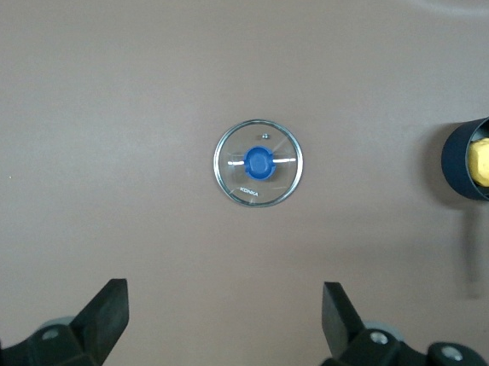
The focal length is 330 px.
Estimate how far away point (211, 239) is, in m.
0.652
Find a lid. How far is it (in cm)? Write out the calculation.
Pixel: (259, 163)
Endpoints: (213, 163), (302, 163)
Apparent span = 302 - 213 = 89 px
Real span ≈ 17.4 cm
Distance from the camera = focal length × real span / apparent span = 330 × 17.4 / 89 = 64.5 cm
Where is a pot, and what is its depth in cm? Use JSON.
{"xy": [466, 168], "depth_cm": 59.0}
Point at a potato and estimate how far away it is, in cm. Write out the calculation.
Pixel: (486, 161)
Endpoints: (486, 137), (486, 187)
Apparent span = 187 - 137 = 50 px
Real span ≈ 9.3 cm
Distance from the camera = focal length × real span / apparent span = 330 × 9.3 / 50 = 61.4 cm
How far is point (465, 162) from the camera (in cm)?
58.9
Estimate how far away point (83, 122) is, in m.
0.648
